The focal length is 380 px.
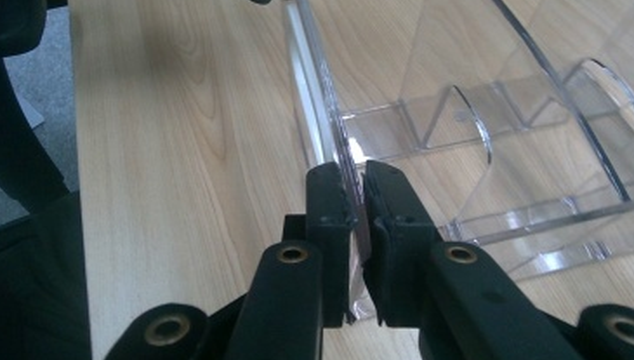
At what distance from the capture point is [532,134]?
265 mm

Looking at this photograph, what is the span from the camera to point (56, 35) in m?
1.272

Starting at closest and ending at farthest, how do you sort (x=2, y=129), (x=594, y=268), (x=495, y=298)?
(x=495, y=298) → (x=594, y=268) → (x=2, y=129)

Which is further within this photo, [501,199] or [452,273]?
[501,199]

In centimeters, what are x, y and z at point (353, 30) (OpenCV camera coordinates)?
(3.2, -13.1, 32.7)

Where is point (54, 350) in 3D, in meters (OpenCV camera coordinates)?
(-0.203, 0.132, 0.294)

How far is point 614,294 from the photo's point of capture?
0.213 m

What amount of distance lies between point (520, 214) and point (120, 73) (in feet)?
1.056

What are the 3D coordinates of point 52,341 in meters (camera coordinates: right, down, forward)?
(-0.206, 0.126, 0.297)

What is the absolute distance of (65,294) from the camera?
0.309m

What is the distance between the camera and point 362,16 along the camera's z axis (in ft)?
1.101

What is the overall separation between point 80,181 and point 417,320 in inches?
10.31

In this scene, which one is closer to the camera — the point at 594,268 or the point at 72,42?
the point at 594,268

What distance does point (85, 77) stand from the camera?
1.023 feet

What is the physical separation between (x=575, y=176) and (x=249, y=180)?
219 millimetres

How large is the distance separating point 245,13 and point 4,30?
0.613ft

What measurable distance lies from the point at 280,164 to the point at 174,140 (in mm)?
82

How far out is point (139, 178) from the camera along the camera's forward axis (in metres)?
0.262

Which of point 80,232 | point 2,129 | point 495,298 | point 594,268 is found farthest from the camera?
point 2,129

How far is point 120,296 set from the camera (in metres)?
0.223

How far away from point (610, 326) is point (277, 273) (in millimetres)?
51

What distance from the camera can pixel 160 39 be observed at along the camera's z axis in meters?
0.331

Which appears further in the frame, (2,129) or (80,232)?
(2,129)
